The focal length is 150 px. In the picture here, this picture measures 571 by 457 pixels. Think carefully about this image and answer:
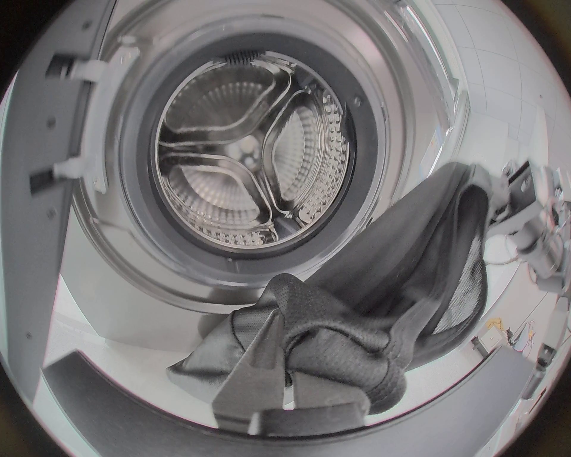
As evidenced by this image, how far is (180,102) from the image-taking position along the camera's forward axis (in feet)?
0.867

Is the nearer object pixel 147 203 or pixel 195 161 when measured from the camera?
pixel 147 203

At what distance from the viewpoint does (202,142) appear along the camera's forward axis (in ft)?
1.091

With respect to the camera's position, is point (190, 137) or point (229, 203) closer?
point (190, 137)

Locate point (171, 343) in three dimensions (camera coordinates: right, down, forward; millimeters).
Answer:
(-254, 260, 245)

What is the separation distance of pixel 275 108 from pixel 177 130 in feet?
0.860

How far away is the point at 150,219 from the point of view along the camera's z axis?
0.132 metres

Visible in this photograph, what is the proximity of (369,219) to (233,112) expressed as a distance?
0.395 metres

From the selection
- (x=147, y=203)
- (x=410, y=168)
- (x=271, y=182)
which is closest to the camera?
(x=147, y=203)

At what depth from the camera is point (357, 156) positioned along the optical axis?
0.709 ft

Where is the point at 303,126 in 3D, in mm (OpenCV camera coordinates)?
(55, -301, 409)

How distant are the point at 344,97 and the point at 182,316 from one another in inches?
16.32

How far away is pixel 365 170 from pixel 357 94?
0.109 meters

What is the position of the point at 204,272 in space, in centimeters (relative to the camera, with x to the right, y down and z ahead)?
(-10.5, 5.8, 18.4)

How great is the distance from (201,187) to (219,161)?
0.283 ft

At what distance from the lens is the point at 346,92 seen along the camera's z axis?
15.1 centimetres

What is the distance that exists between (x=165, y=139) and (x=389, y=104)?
0.473 m

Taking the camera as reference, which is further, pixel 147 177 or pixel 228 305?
pixel 228 305

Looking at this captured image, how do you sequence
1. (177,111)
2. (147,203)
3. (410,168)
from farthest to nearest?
(177,111) → (410,168) → (147,203)

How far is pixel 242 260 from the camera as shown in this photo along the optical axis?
0.817 ft

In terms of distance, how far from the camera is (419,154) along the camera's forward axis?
0.206m

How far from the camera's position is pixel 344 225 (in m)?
0.247

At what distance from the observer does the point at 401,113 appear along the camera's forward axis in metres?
0.159
